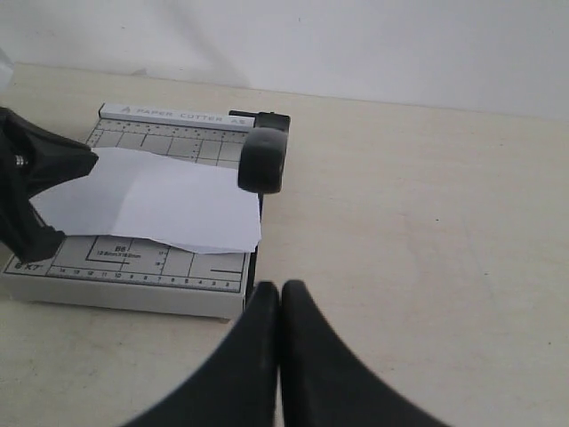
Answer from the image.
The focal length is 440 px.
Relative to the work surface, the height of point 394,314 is 0.0 centimetres.
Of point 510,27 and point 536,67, point 536,67 is lower.
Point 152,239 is 4.0 centimetres above the work surface.
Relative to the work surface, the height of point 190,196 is 3.9 centimetres.
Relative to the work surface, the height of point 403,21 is 11.3 centimetres.
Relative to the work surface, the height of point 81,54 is 2.0 centimetres.
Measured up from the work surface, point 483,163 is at 0.0 centimetres.
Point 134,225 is 4.2 centimetres above the work surface.
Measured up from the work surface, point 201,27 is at 7.7 centimetres.
